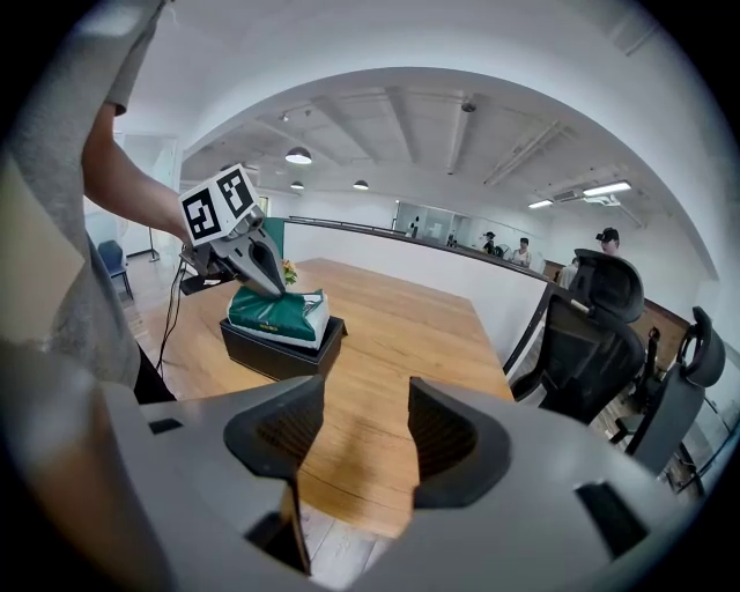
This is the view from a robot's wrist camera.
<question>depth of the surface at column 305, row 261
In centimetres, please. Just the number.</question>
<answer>106.2</answer>
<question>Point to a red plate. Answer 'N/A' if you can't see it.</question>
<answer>N/A</answer>
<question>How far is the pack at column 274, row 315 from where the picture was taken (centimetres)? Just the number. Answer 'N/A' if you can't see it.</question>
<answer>24.6</answer>
